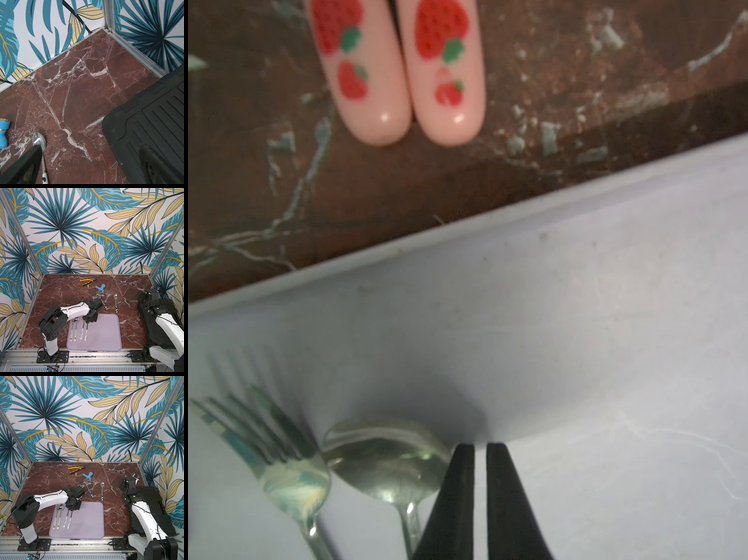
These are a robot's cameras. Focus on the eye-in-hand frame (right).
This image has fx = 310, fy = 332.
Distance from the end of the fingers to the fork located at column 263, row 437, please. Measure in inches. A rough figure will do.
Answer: Around 3 inches
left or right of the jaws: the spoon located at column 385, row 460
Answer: Left
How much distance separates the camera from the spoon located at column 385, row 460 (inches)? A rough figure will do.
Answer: Around 4 inches
